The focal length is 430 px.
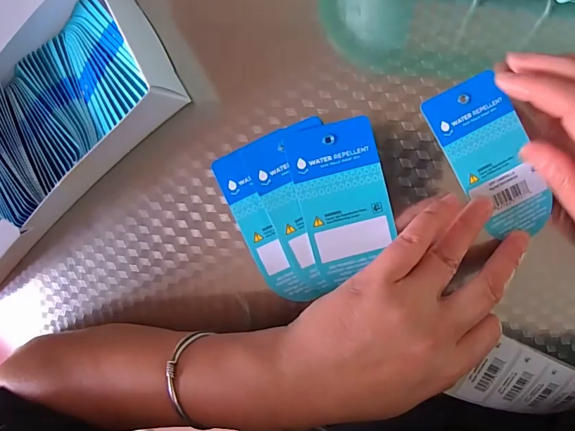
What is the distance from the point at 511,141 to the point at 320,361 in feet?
0.51

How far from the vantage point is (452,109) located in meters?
0.22

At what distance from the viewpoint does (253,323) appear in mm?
257

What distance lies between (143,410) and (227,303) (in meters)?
0.08

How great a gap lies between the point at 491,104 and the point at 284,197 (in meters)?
0.12

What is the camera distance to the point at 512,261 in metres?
0.20

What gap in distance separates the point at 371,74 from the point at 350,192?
0.14 m

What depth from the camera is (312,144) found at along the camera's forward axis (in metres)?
0.23

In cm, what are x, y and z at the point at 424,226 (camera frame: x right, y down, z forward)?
(6.6, 0.5, 20.4)

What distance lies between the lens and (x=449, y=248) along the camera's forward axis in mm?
207

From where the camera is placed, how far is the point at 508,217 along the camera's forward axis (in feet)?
0.72

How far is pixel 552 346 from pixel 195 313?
0.22 m

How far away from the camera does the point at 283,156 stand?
23.1 cm

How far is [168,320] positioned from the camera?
26.6 centimetres

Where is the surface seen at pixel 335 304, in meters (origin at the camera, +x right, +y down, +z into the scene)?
(0.022, 0.042, 0.200)

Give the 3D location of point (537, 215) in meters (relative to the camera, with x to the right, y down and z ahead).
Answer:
(0.140, -0.001, 0.214)

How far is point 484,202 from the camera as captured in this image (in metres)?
0.21
